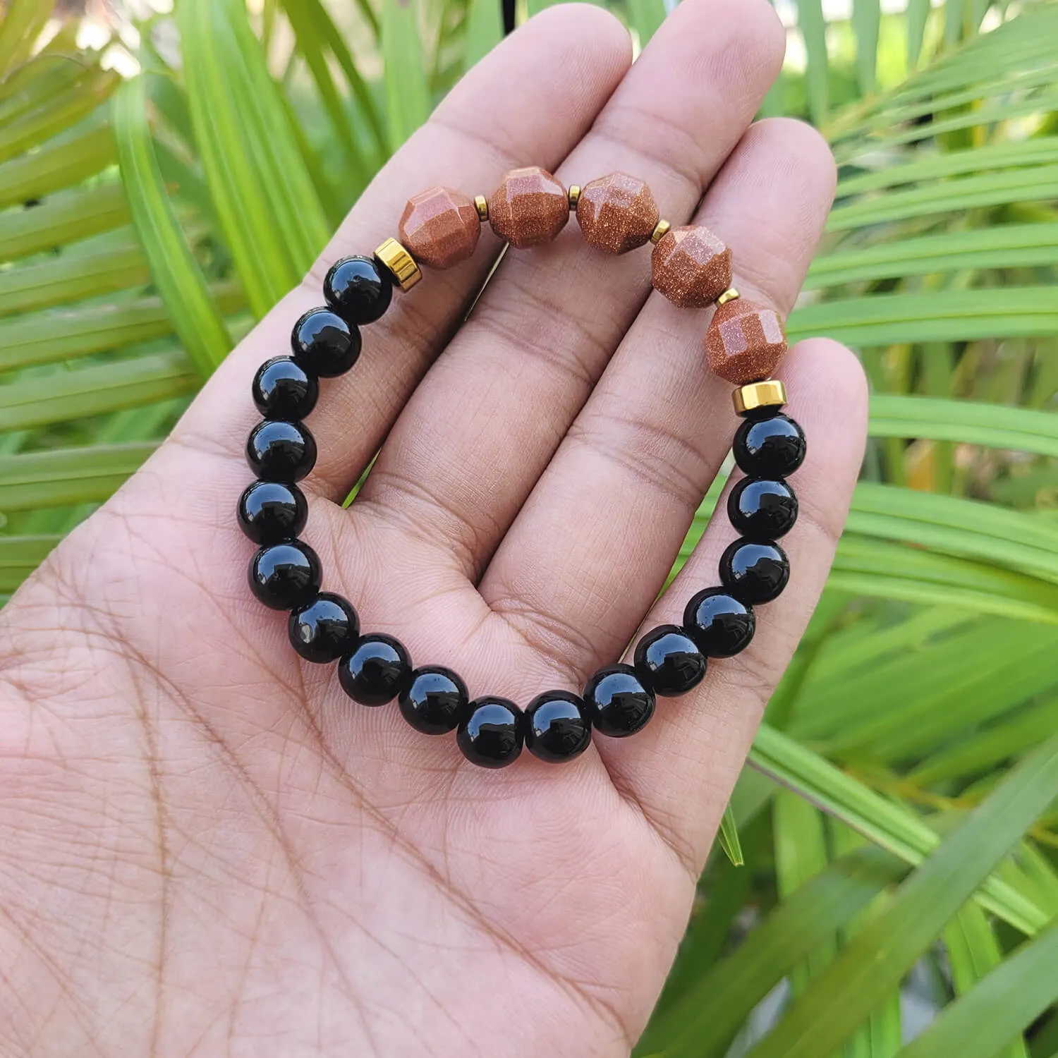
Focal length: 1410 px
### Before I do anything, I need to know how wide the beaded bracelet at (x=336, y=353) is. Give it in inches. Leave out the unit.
2.5

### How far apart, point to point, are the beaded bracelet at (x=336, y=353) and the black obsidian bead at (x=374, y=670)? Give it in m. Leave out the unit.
0.039

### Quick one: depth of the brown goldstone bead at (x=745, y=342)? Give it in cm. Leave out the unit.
16.5

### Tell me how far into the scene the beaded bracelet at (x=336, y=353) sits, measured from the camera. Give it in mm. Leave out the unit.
168

